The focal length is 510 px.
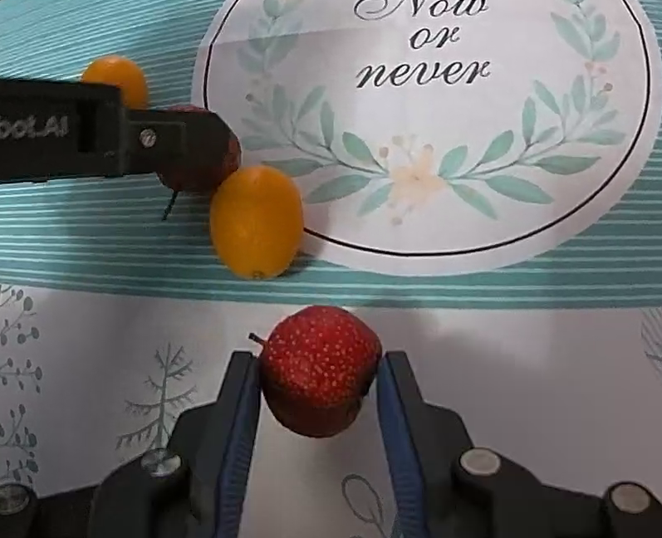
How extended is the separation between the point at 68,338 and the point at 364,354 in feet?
0.44

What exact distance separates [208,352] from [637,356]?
145mm

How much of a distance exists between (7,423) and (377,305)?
17.0 cm

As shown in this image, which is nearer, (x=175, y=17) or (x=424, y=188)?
(x=424, y=188)

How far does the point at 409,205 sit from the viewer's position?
173mm

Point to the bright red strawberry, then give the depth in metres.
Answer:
[320, 379], 0.117 metres

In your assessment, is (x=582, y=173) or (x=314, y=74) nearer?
(x=582, y=173)

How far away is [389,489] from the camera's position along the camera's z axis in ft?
0.48

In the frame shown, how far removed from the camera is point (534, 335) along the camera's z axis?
0.15 meters

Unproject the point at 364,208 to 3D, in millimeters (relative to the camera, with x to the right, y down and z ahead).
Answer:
(12, -21, 176)

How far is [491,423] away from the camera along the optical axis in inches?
5.74

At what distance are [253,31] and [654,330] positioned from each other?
206mm

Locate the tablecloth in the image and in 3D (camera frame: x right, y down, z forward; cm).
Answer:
[481, 344], at (4.7, 2.4, 15.4)

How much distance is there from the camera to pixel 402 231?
17.1cm

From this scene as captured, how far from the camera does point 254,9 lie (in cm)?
22.1

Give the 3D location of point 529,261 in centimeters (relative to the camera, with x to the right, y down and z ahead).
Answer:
(6.5, -0.2, 15.7)

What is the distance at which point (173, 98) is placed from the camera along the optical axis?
0.704 feet

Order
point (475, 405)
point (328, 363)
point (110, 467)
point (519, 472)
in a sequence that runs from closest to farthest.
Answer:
1. point (519, 472)
2. point (328, 363)
3. point (475, 405)
4. point (110, 467)

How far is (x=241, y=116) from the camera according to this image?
7.92 inches
